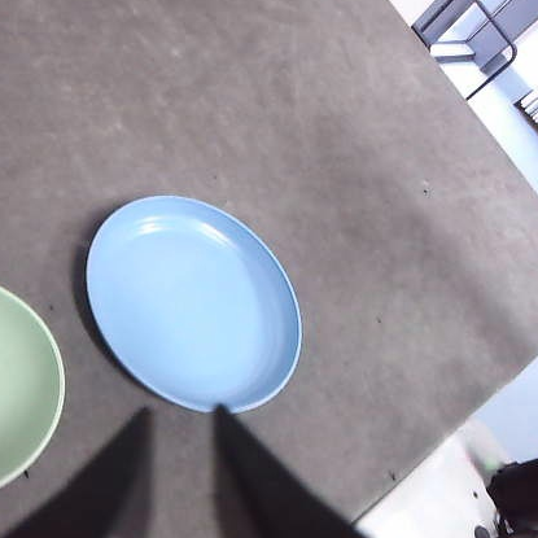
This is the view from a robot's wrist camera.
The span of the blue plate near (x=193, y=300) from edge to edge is 197 millimeters.
